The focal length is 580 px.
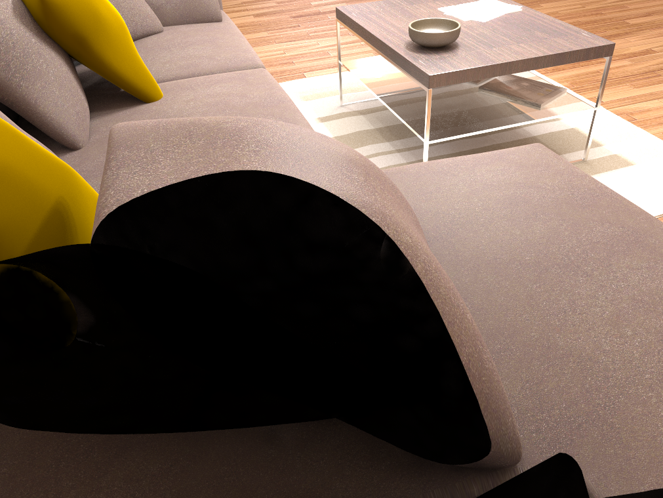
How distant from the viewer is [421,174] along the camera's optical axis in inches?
63.8

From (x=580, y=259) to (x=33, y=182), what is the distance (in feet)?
3.71

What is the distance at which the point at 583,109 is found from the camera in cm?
260

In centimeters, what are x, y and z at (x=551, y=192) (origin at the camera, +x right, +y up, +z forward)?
(57, 14, 149)

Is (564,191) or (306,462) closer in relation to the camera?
(306,462)

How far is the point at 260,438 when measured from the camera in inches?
37.2

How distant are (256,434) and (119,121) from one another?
141 centimetres

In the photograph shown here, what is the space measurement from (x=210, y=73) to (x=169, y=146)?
150cm

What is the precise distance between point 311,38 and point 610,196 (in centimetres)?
344

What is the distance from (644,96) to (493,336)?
2885 mm

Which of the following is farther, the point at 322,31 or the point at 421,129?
the point at 322,31

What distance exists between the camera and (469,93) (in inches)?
110

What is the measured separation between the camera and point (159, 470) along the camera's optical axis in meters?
0.91

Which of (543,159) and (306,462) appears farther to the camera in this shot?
(543,159)

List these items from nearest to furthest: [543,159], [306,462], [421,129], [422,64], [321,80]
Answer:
[306,462] → [543,159] → [422,64] → [421,129] → [321,80]

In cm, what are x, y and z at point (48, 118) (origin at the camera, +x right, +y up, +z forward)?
(-87, 40, 179)

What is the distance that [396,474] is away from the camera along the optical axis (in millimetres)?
902

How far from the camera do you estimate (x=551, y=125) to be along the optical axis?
3.08m

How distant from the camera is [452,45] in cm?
249

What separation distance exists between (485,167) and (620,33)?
338 centimetres

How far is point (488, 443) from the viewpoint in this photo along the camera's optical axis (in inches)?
36.8

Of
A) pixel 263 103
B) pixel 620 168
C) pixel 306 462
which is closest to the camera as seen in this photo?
pixel 306 462

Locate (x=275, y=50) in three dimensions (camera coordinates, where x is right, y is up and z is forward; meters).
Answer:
(-0.42, 1.47, 4.30)
